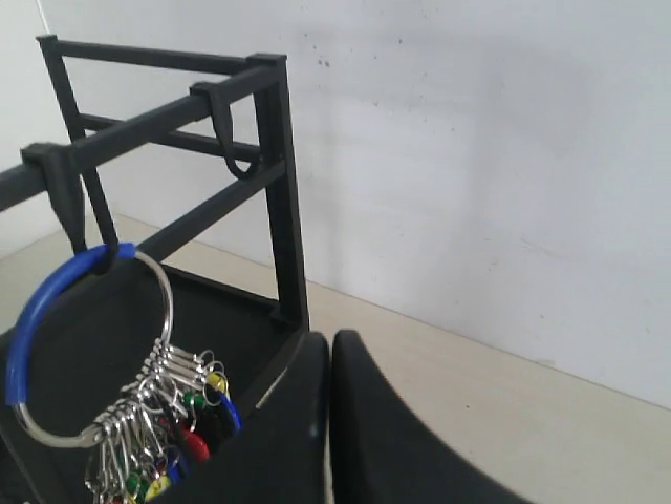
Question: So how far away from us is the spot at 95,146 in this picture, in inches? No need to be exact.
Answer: 9 inches

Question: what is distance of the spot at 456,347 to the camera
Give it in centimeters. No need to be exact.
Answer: 67 centimeters

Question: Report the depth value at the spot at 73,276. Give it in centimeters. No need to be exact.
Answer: 21 centimeters

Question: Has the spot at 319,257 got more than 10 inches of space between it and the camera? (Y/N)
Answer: Y

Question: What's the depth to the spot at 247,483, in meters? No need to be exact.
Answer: 0.06 meters

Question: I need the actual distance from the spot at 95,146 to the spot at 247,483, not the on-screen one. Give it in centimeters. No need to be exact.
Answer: 19 centimeters

